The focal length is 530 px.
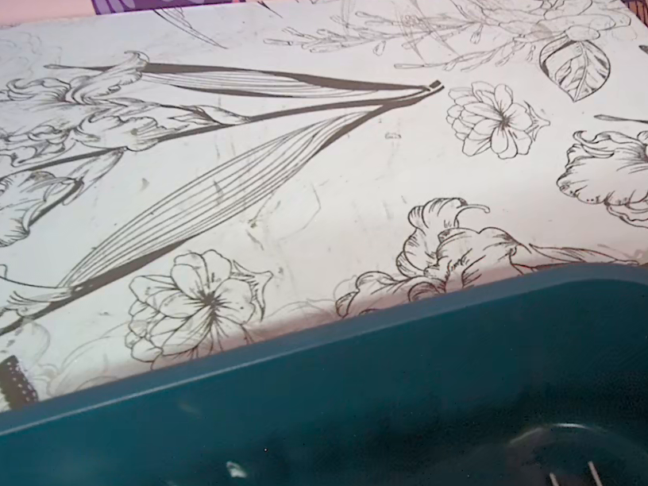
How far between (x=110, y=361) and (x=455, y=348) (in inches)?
5.58

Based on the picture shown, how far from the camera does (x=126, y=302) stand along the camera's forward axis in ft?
0.812

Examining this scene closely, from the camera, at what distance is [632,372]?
152mm

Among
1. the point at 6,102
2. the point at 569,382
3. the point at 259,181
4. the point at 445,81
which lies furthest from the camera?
the point at 6,102

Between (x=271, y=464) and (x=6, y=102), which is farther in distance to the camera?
(x=6, y=102)

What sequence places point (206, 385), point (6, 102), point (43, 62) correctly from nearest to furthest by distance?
point (206, 385)
point (6, 102)
point (43, 62)

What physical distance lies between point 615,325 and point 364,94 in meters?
0.221

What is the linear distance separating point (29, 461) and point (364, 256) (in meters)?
0.142

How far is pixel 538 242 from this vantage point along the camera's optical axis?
0.238 meters

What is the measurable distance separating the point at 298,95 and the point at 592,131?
17.5 centimetres

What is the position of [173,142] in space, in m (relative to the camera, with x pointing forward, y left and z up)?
(0.316, 0.075, 0.050)

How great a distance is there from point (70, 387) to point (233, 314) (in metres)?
0.060

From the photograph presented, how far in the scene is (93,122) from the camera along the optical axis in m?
0.333

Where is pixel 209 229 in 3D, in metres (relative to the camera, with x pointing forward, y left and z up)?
(0.270, 0.049, 0.006)

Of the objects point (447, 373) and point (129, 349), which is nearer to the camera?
point (447, 373)

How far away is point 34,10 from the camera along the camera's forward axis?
44.0 centimetres

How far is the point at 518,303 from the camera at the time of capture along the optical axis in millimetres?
140

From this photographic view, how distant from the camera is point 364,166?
28.7 cm

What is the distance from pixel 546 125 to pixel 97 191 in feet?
0.782

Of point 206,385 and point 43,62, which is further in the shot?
point 43,62

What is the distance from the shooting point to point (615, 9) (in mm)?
374

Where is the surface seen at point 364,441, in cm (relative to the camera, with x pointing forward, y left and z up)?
(16.4, -1.4, -5.6)

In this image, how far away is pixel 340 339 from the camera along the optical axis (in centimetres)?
13.9
